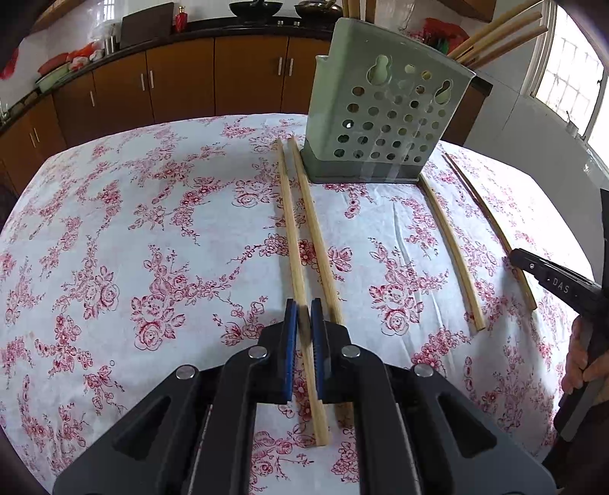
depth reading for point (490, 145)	1238 mm
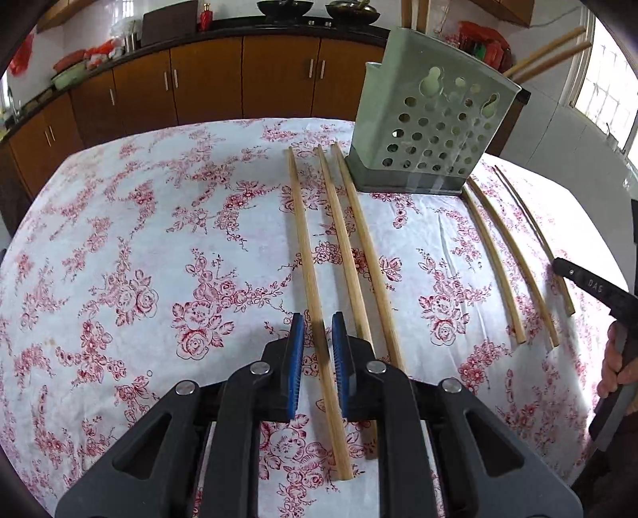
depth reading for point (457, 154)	183 mm
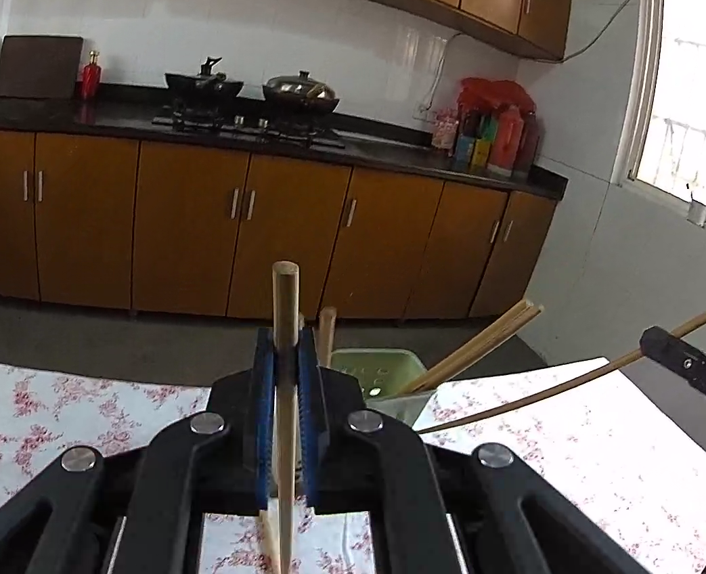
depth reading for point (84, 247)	1240 mm
